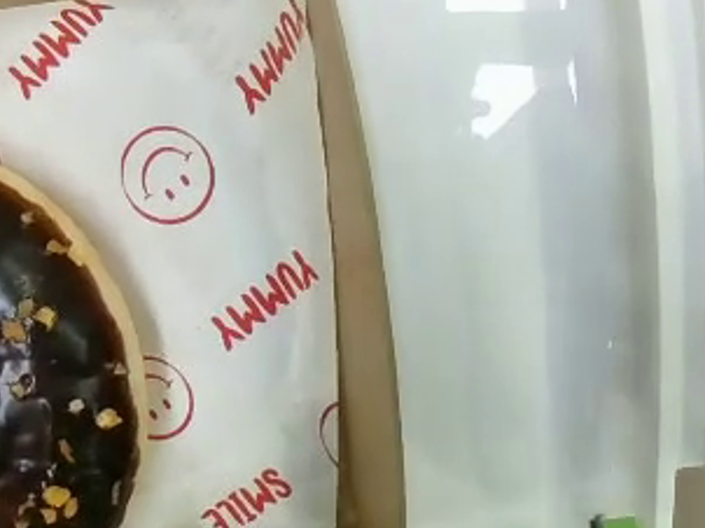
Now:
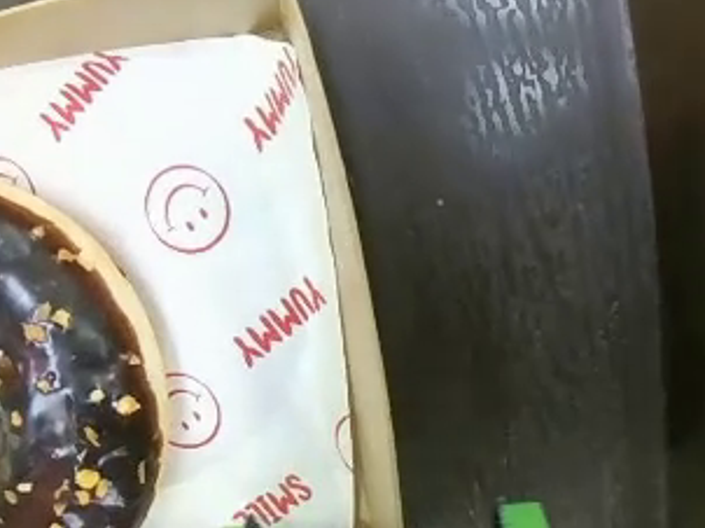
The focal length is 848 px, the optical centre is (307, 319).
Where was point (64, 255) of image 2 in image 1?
moved
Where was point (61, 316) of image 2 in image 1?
moved
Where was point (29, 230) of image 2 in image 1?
moved
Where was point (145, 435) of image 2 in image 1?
moved
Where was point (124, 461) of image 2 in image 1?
moved
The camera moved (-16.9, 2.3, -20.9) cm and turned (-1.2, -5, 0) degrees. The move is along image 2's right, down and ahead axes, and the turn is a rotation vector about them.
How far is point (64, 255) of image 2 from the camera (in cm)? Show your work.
In image 1: it moved, so can't triangulate
Estimated depth ≈ 14.7 cm
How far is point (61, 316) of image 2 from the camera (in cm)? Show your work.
In image 1: it moved, so can't triangulate
Estimated depth ≈ 14.6 cm
